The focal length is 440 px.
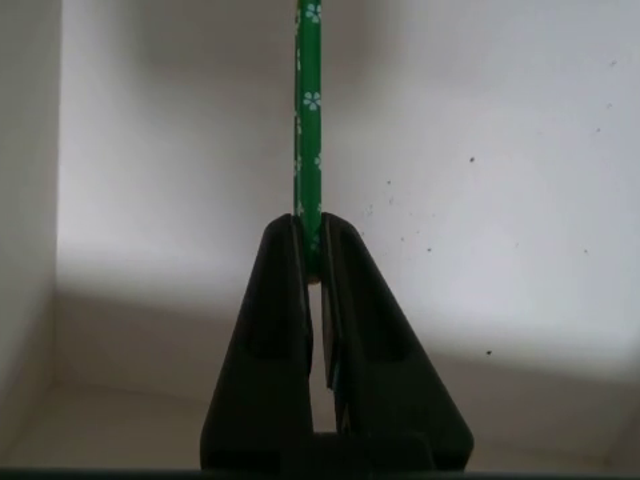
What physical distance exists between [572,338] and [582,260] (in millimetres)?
45

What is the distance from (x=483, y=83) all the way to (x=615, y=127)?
0.202 ft

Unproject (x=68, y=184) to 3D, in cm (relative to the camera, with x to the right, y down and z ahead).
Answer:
(-11.0, -2.4, 18.0)

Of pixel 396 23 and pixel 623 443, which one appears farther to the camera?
pixel 623 443

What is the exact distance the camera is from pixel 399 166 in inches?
7.60

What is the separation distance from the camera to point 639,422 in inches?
10.29

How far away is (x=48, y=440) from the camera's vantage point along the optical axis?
0.188 meters

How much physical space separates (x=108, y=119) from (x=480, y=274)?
18.3cm

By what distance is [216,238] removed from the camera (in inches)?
7.80

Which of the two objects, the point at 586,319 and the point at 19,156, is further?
the point at 586,319

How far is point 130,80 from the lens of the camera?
0.550ft

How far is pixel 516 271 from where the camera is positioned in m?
0.220

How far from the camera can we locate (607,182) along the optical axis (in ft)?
0.674

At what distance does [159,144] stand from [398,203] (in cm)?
10.7

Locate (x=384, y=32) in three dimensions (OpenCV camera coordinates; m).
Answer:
(0.024, -0.080, 0.171)

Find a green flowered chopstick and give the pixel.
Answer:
[307, 120]

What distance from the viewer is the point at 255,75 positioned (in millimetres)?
172
